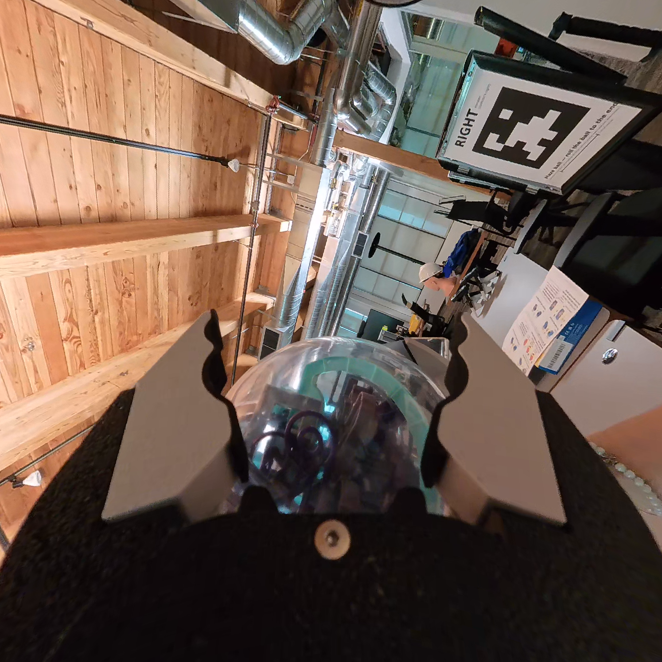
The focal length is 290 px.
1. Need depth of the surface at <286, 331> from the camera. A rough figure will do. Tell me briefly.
The depth is 4.5 meters.
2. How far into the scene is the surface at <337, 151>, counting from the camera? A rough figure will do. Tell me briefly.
It's roughly 4.0 meters from the lens.
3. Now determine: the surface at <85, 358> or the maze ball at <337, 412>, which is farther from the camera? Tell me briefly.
The surface at <85, 358> is more distant.
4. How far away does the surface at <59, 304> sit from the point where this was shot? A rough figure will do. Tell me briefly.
I'd estimate 2.2 meters.
